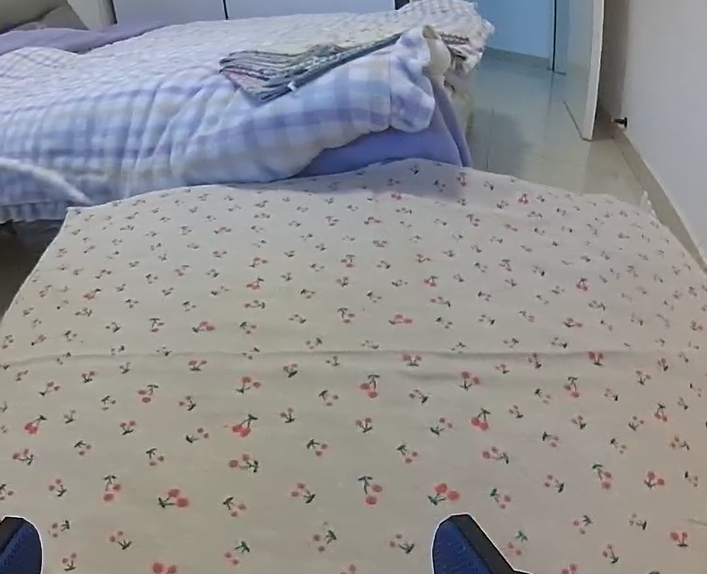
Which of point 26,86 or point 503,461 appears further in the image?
point 26,86

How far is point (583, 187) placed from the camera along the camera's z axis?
1.58 meters

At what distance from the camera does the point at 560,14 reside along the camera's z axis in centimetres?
333.6

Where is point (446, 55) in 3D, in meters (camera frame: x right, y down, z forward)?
(0.129, -0.294, 0.597)

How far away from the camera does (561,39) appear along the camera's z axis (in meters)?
3.39

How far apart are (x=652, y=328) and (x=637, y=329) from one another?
0.063ft

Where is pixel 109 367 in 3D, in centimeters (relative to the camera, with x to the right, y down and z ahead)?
(-17.8, 5.6, 34.3)

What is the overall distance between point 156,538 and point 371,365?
18.2 centimetres

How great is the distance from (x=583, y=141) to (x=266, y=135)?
187.4 centimetres

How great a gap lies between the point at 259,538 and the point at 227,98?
1.808 feet

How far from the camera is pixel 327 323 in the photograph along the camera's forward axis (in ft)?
1.27

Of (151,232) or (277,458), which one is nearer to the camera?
(277,458)

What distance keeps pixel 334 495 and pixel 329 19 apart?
164.0 centimetres

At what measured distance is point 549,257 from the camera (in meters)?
0.48

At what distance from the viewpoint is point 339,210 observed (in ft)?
1.78

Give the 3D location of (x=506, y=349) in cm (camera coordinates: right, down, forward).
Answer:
(11.6, 4.3, 37.3)

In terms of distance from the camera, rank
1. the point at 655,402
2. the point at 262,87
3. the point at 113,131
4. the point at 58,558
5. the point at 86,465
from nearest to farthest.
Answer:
1. the point at 58,558
2. the point at 86,465
3. the point at 655,402
4. the point at 262,87
5. the point at 113,131

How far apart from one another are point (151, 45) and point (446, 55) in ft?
3.69

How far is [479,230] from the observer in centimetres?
51.9

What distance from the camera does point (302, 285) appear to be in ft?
1.41

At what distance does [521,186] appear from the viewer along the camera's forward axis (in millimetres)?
594

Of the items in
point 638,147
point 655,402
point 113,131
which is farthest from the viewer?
point 638,147

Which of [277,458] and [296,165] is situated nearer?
[277,458]
